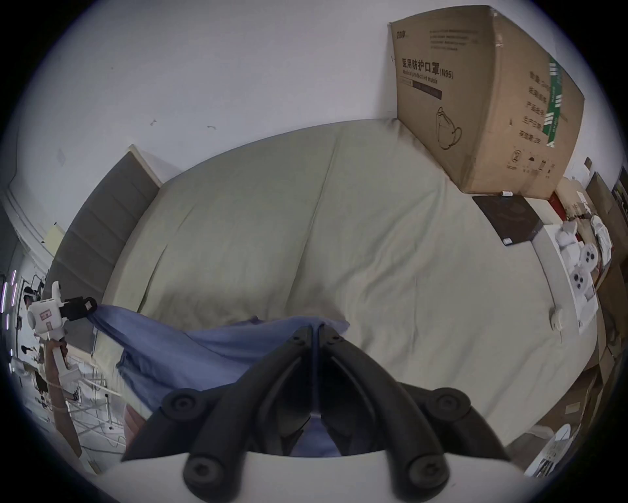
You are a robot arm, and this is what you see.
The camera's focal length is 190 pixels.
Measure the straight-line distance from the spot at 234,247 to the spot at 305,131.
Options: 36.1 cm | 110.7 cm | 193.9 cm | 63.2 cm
63.2 cm
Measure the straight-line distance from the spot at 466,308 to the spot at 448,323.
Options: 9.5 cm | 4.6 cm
4.6 cm
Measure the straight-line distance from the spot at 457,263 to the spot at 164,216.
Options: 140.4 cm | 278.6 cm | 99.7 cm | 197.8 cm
99.7 cm
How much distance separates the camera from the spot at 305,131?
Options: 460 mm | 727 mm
727 mm
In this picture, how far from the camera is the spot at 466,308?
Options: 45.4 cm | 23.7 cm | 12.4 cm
23.7 cm
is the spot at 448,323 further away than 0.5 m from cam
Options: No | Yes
No
